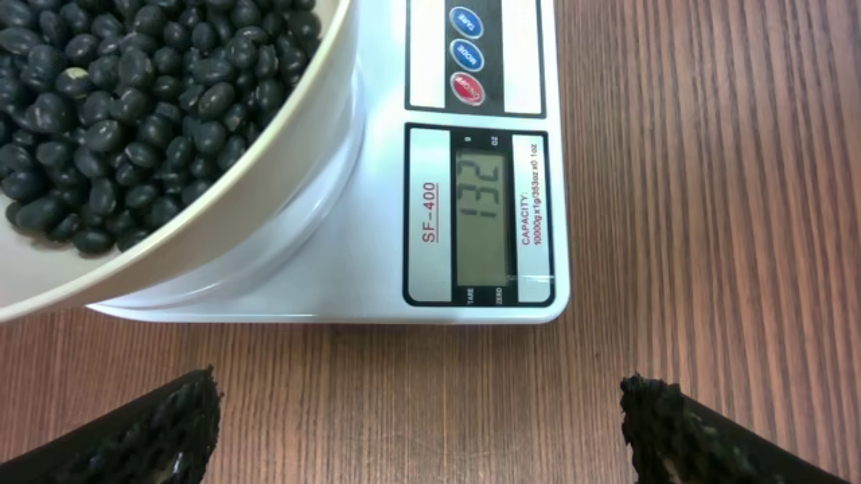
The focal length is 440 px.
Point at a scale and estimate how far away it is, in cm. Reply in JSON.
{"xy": [417, 237], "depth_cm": 15.6}
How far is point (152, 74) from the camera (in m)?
0.12
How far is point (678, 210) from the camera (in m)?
0.18
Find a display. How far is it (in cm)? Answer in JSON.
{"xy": [479, 166], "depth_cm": 16.4}
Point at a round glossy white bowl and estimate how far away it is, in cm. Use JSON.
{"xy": [90, 281], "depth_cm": 7.1}
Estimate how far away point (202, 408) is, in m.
0.09
